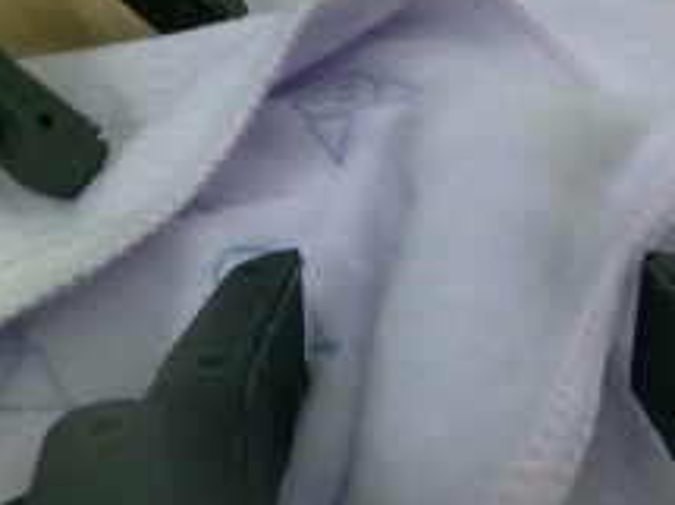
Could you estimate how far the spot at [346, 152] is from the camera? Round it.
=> around 16cm
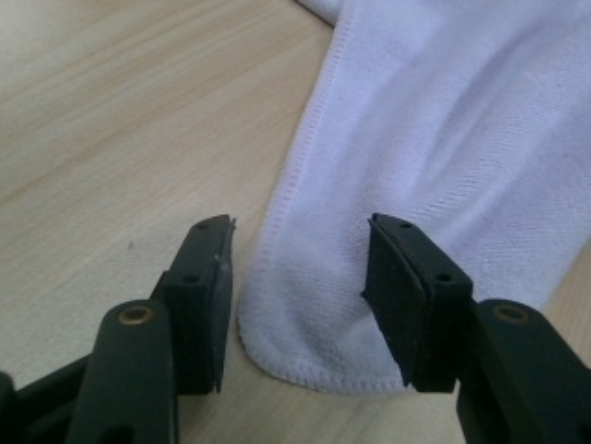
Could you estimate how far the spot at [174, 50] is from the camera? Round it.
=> around 16cm
